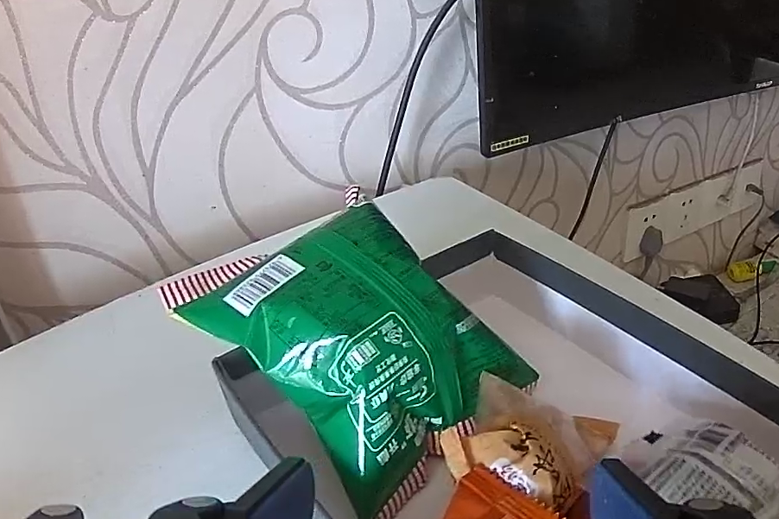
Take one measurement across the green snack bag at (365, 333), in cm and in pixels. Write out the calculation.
Real size ≈ 7.4 cm
Edge pixels: (293, 403), (427, 275)
Size in the image = √((427 - 293)² + (403 - 275)²) = 185 px
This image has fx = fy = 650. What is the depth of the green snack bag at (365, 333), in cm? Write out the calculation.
Distance = focal length × real size / size in the image = 650 × 7.4 / 185 = 26.0 cm
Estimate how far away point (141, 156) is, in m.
0.474
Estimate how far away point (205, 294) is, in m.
0.252
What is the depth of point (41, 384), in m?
0.331
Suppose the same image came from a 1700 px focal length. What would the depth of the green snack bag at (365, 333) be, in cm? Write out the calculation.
Distance = focal length × real size / size in the image = 1700 × 7.4 / 185 = 68.0 cm
